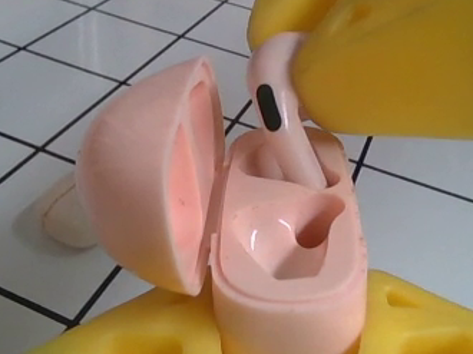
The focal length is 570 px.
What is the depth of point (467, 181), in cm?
41.6
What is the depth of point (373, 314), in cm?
7.4
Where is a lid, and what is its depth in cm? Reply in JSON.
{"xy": [152, 149], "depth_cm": 6.7}
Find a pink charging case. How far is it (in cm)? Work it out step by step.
Location: (178, 209)
Endpoints: (126, 92), (357, 341)
Apparent size = √((357 − 126)² + (341 − 92)²) = 340 px
Real size ≈ 4.4 cm
Depth = focal length × real size / apparent size = 570 × 4.4 / 340 = 7.4 cm
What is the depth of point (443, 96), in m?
0.085
